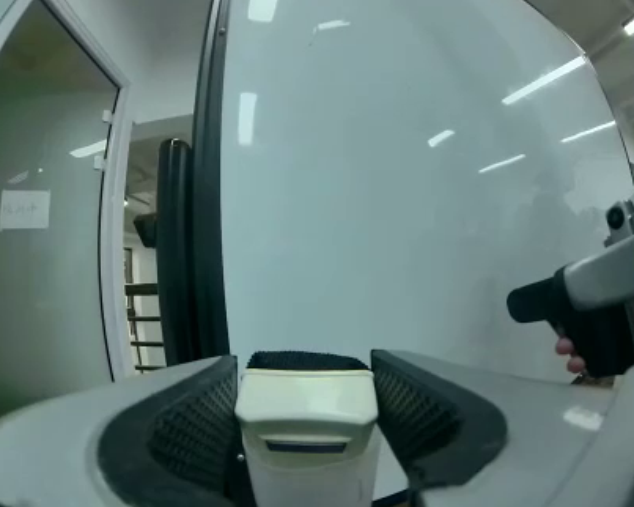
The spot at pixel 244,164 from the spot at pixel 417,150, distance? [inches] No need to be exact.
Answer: 5
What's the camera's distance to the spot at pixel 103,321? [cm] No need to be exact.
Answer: 107
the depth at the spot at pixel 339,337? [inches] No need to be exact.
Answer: 6
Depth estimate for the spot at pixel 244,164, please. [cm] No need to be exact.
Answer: 15
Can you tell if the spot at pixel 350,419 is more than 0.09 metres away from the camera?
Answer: no
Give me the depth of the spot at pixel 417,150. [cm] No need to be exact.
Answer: 18
